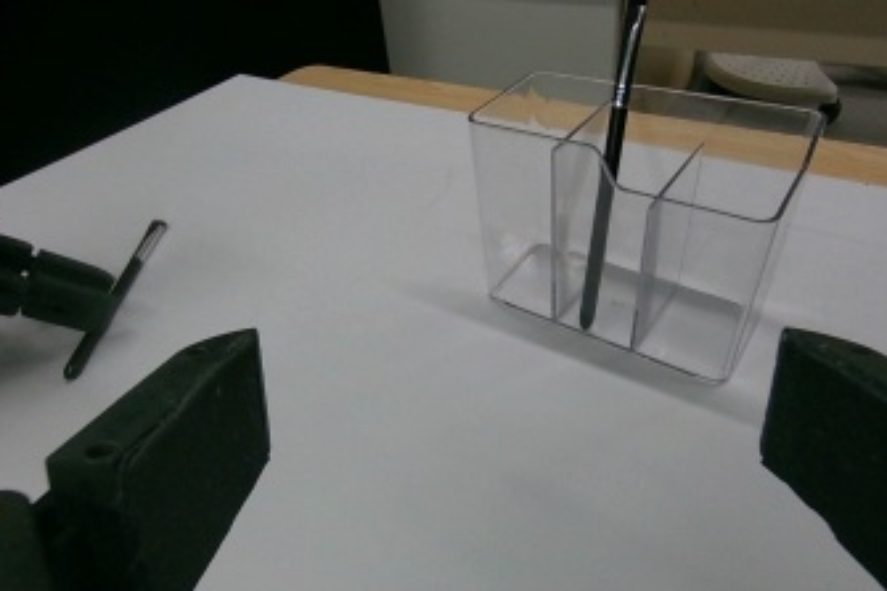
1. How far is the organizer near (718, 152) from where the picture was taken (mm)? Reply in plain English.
In camera coordinates, the organizer near (718, 152) has a depth of 247 millimeters.
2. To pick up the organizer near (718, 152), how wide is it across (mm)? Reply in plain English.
The true width of the organizer near (718, 152) is 126 millimeters.
